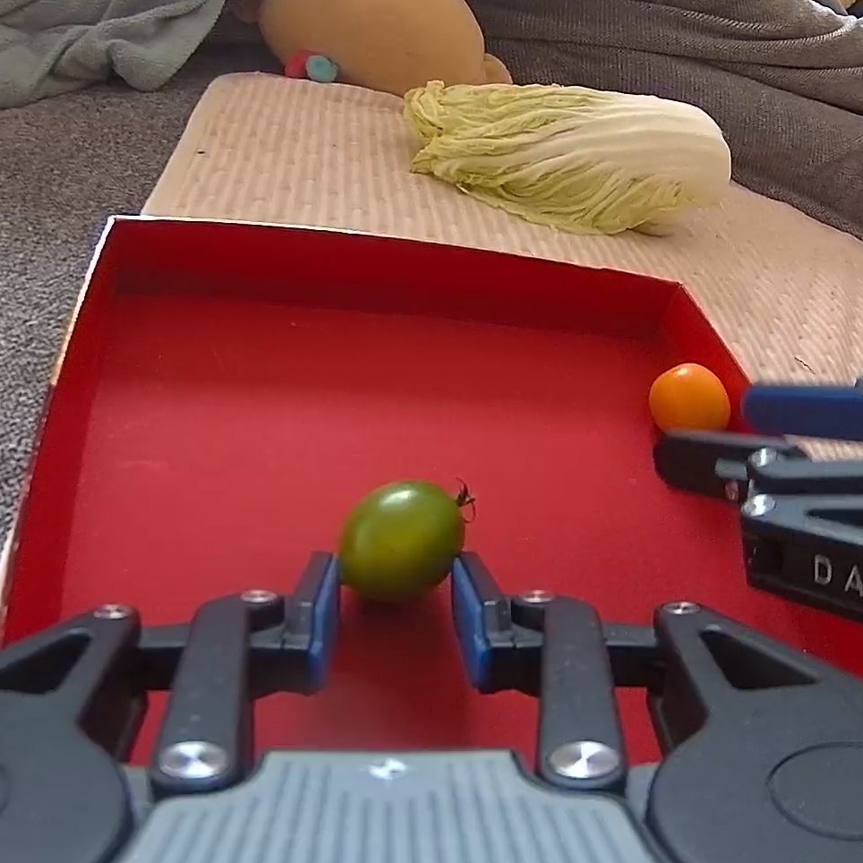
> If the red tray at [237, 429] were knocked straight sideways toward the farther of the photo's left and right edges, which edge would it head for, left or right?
Right.
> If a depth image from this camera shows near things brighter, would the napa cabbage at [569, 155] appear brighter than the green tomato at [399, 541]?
No.
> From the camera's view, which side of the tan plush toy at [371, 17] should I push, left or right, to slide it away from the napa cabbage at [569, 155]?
Right.
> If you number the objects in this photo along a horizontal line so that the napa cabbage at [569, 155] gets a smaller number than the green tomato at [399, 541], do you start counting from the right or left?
Right.
